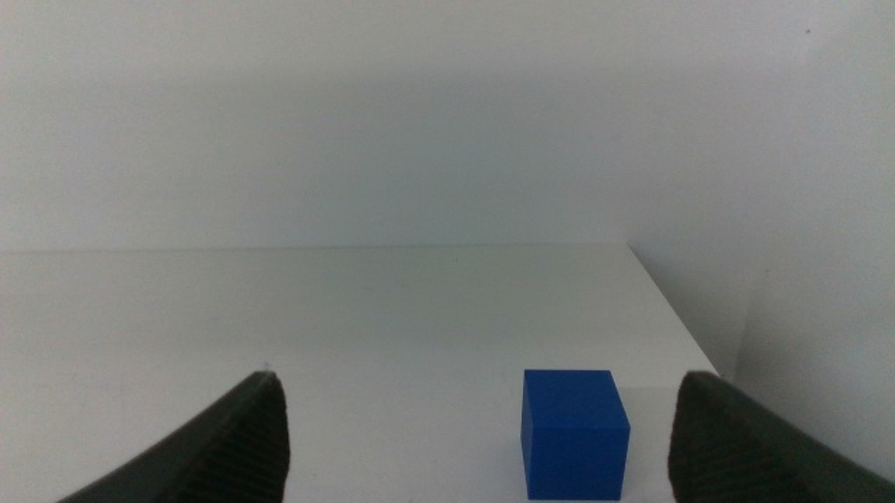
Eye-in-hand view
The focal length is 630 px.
> To point directly at the blue cube, which way does the arm need to shift in the wrist camera view, upward or downward?
Down
> What is the depth gap between the gripper fingertips and the blue cube, along the approach direction only? Report lengths in cm.
Roughly 16.3 centimeters
> Tell me whether the blue cube is left or right of the end effector.
Right
